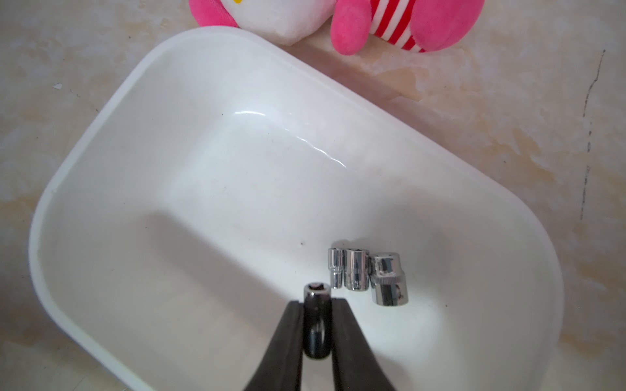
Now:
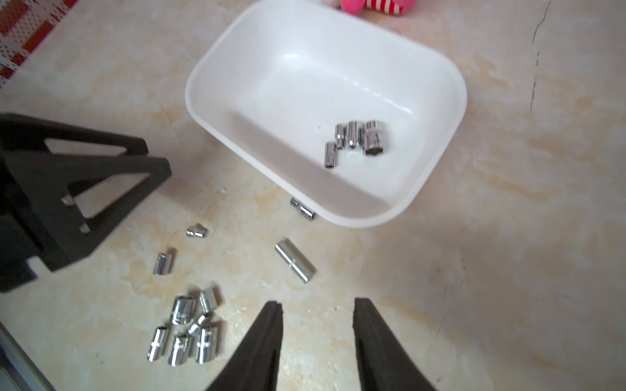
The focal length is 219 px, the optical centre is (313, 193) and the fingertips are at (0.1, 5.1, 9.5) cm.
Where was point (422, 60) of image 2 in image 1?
[488, 198]
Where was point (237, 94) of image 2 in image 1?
[158, 183]
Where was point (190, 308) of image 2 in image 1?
out of view
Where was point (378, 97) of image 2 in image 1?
[397, 205]
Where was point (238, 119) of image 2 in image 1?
[165, 223]
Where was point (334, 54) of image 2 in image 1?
[325, 130]
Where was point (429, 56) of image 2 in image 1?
[499, 196]
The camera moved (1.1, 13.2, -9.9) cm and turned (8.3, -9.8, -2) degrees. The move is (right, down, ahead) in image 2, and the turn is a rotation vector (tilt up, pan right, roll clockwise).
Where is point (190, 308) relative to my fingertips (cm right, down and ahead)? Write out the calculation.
Same point in image 1: out of view, so can't triangulate
Depth by eye ~ 21.8 cm
Right of the camera ~ -12.2 cm
Down from the camera ~ 10.7 cm
From the fingertips = (right, down, depth) - fingertips = (-12.2, 10.7, 21.8) - (0.1, 5.1, 9.5) = (-12.3, 5.6, 12.3) cm
Between the fingers? no
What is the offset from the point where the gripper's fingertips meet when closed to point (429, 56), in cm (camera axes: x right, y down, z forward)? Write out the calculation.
Same point in image 1: (499, 196)
Lens distortion: small
With the camera's turn undone = (499, 196) rotated by (-8.3, 9.8, 2) degrees = (579, 240)
Disparity in y = 240 - 56 = 184 px
Pixels from centre = 240 - 193 = 47 px
Depth = (focal length * move down - pixels from centre * move ahead) / disparity = (219 * 13.2 - 47 * (-9.9)) / 184 = (2890.8 - (-465.3)) / 184 = 3356.1 / 184 = 18.2 cm
Right of the camera ~ 9.6 cm
Down from the camera ~ -10.6 cm
From the fingertips = (right, down, depth) - fingertips = (9.6, -10.6, 18.2) - (0.1, 5.1, 9.5) = (9.5, -15.7, 8.7) cm
Between the fingers? no
